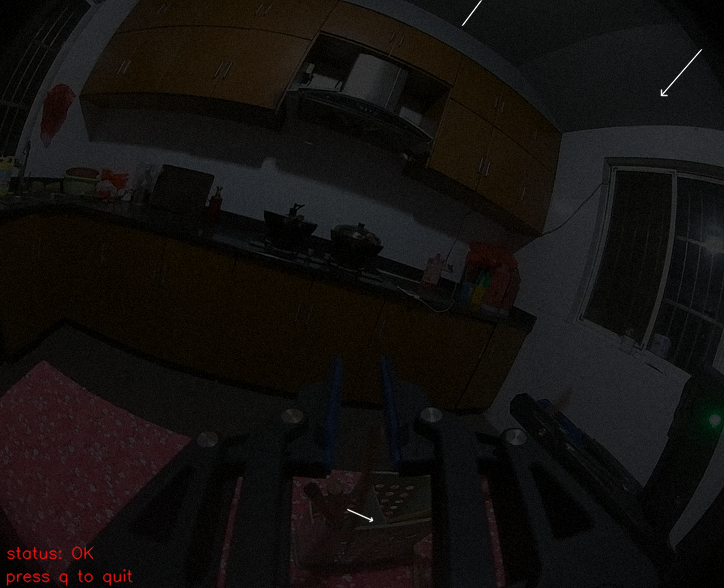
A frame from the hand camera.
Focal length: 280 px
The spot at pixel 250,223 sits 1.65 meters from the camera.
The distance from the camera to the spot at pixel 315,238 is 1.78 meters.
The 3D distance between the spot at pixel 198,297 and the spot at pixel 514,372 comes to 2.10 meters.
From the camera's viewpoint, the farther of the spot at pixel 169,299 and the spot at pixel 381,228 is the spot at pixel 381,228.
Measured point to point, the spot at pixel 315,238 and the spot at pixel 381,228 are 0.46 meters apart.
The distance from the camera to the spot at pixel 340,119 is 1.41 meters.
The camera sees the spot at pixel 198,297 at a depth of 1.18 meters.
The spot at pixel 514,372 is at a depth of 1.79 meters.
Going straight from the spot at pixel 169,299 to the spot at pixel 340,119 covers 1.37 meters.
